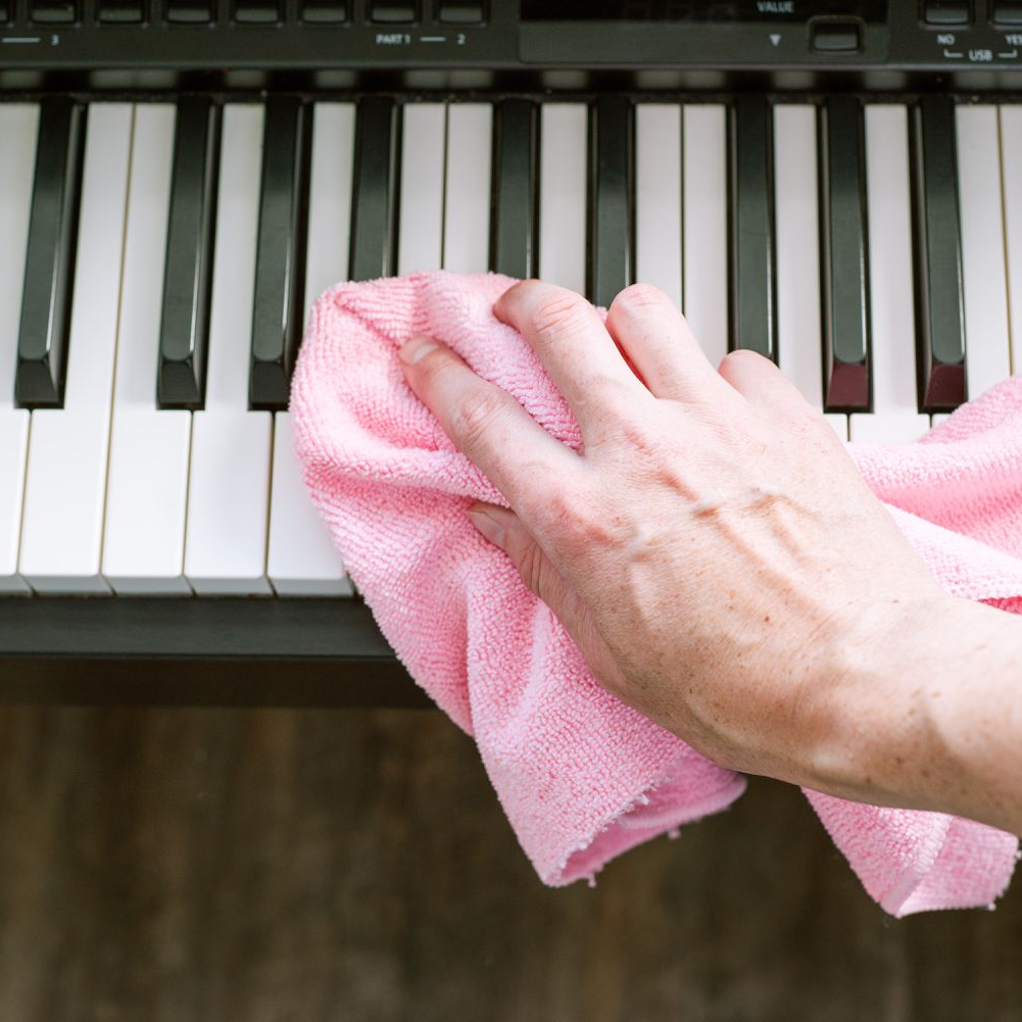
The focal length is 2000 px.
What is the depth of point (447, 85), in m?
0.592
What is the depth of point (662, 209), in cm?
58.9
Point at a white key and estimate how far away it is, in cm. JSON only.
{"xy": [326, 269], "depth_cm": 58.5}
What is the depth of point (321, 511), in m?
0.553
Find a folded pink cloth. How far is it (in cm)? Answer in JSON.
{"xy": [529, 679], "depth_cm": 54.5}
